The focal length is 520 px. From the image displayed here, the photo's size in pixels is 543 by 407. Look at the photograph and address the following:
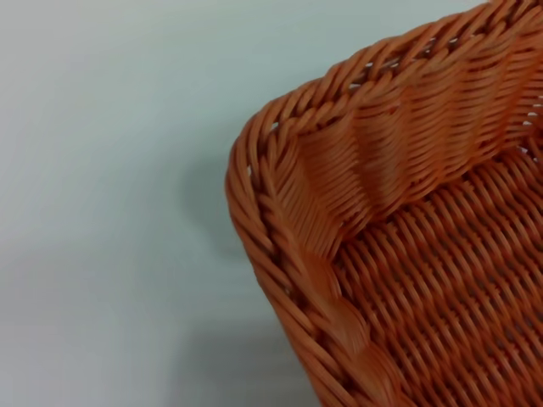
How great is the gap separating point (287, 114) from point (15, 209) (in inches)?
6.09

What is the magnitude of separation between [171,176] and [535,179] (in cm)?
17.7

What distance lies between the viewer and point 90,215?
25.1 centimetres

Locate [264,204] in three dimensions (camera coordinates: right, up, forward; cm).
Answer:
(0.0, 0.0, 16.6)

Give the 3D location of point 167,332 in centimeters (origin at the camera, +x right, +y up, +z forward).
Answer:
(-4.4, -5.7, 23.4)

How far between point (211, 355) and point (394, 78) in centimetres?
14.1

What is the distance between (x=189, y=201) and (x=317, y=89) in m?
0.102

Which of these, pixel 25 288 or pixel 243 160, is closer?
pixel 243 160

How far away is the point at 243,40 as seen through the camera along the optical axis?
0.285 meters

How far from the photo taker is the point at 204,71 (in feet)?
0.912

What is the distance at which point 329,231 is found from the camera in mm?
228

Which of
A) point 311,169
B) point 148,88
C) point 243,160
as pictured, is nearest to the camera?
point 243,160

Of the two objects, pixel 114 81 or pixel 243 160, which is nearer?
pixel 243 160

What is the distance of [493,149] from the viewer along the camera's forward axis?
250mm

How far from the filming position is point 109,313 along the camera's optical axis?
0.237m

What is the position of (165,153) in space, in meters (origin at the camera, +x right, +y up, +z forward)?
(-0.051, 0.026, 0.261)

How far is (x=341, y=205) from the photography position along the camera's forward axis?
22.2 cm

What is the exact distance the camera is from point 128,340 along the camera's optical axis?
233 mm

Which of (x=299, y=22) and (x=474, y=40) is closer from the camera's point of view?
(x=474, y=40)

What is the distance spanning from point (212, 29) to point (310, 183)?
13.2cm

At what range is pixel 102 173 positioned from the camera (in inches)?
10.17

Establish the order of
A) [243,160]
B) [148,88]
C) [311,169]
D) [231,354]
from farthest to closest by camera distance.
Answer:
1. [148,88]
2. [231,354]
3. [311,169]
4. [243,160]

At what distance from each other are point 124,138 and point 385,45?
14.4cm
